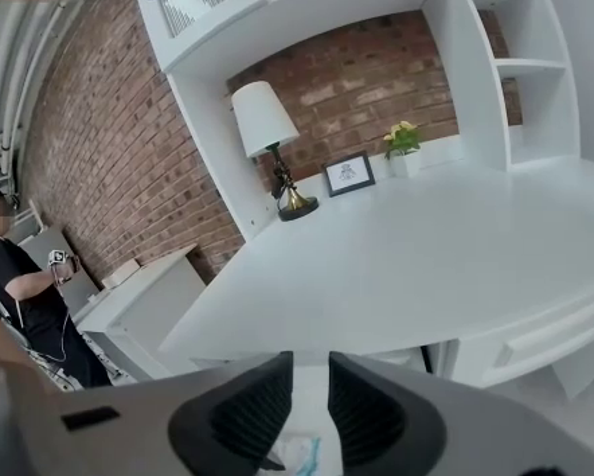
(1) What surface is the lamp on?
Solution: A white desk
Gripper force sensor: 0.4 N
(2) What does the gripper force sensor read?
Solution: The gripper force sensor reads 0.4 N.
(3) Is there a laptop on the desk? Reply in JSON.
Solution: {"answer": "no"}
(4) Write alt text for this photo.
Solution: A gripper faces a white desk with a lamp, a framed picture and a small potted plant in front of a brick wall.
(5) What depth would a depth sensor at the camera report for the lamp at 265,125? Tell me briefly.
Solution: Around 493 millimeters.
